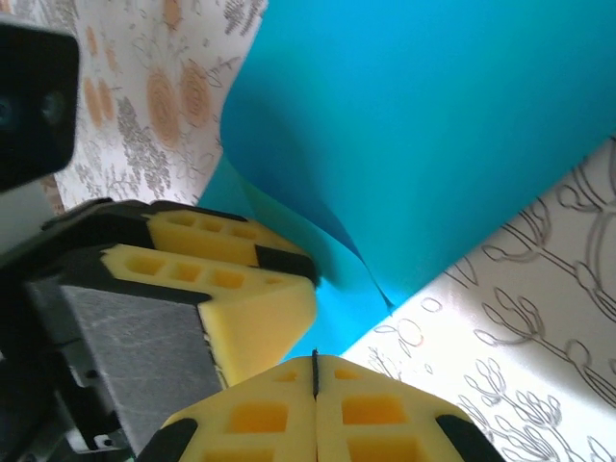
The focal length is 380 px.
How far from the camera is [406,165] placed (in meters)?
0.10

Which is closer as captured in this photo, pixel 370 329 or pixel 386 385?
pixel 386 385

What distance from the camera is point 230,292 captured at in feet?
0.34

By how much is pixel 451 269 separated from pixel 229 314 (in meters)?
0.06

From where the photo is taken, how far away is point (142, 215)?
13.5 cm

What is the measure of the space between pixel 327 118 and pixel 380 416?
0.268 feet

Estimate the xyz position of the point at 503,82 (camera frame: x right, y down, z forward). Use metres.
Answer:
(0.039, -0.030, 0.075)

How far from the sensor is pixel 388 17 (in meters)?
0.09

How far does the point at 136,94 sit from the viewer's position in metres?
0.23

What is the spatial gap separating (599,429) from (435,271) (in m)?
0.05

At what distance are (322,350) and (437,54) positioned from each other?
112 millimetres

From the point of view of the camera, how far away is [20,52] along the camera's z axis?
0.10 metres

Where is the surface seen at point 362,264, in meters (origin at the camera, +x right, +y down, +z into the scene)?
(0.016, 0.011, 0.119)

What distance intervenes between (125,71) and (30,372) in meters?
0.19

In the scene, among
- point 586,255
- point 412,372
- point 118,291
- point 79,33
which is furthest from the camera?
point 79,33

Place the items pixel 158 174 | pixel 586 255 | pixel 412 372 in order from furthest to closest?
1. pixel 158 174
2. pixel 412 372
3. pixel 586 255

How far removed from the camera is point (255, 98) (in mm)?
138

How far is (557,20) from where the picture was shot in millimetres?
66

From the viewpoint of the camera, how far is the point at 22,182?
112 mm

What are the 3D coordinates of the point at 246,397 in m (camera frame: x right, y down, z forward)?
(-0.012, 0.031, 0.070)

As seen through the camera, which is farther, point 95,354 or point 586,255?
point 95,354

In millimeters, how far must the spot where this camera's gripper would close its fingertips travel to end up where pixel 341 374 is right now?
15

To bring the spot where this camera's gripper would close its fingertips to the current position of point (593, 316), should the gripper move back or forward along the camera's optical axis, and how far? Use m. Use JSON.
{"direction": "back", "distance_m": 0.019}

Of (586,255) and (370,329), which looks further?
(370,329)

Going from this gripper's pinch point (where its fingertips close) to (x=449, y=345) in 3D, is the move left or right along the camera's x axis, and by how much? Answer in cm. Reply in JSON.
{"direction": "right", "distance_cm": 3.7}

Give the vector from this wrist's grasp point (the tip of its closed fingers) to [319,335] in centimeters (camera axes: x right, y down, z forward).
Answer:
(0.2, 0.6, 5.5)

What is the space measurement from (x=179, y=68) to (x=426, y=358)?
163 mm
